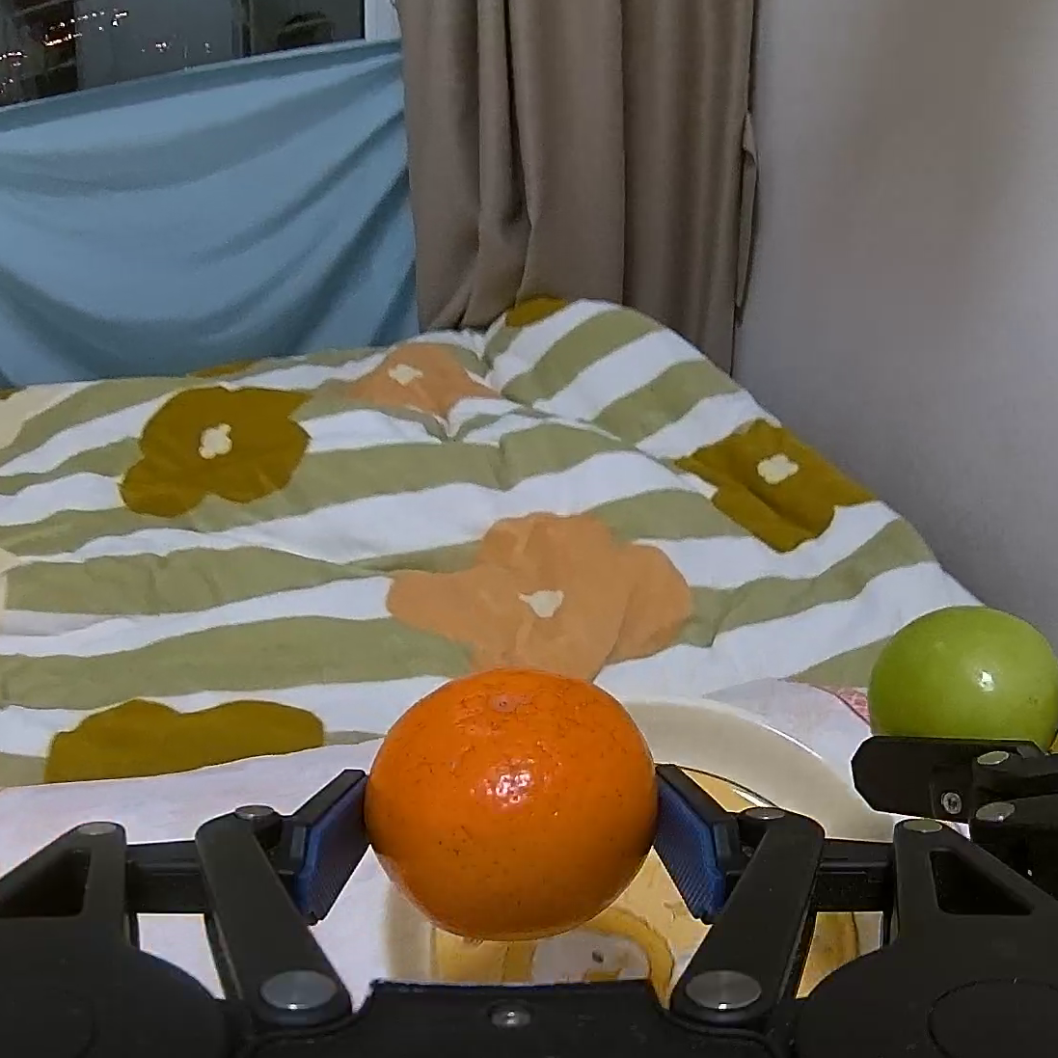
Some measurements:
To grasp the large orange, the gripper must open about 0.055 m.
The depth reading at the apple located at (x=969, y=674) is 0.142 m.
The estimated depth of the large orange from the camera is 0.121 m.
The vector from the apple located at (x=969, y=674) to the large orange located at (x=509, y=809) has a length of 0.110 m.
